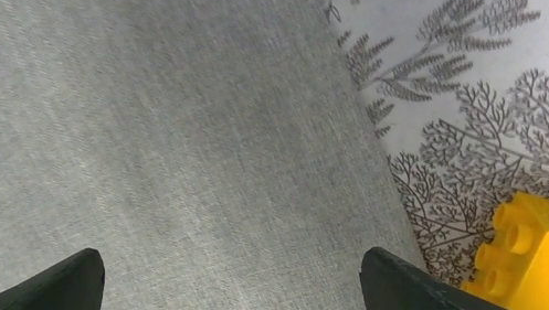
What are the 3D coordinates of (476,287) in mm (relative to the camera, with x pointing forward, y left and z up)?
(175, -73, -48)

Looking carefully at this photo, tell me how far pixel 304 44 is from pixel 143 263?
0.117 m

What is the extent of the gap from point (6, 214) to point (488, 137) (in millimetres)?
206

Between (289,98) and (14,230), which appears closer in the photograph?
(289,98)

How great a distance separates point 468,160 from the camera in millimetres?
170

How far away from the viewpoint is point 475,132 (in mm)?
167

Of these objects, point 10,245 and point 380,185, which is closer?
point 380,185

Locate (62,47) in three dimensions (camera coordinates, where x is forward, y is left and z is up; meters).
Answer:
(0.184, 0.083, 0.042)

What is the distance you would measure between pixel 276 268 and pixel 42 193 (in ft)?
0.360

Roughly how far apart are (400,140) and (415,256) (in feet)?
0.148

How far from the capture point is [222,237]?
196 millimetres

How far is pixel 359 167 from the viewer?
176 millimetres

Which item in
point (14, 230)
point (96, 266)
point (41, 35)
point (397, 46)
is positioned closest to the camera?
point (96, 266)

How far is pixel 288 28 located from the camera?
0.548 ft

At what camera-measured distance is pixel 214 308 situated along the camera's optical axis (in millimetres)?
208

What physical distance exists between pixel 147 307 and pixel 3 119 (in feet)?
0.345

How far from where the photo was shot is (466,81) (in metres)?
0.163

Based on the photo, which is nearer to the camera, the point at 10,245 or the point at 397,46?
the point at 397,46

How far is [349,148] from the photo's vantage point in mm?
175

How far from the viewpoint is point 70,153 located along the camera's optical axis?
0.197m

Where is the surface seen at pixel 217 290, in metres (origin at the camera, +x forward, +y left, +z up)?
(0.205, 0.026, -0.060)

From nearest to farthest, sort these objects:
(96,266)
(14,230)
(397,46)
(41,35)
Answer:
(96,266)
(397,46)
(41,35)
(14,230)

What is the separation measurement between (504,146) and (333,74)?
62 millimetres
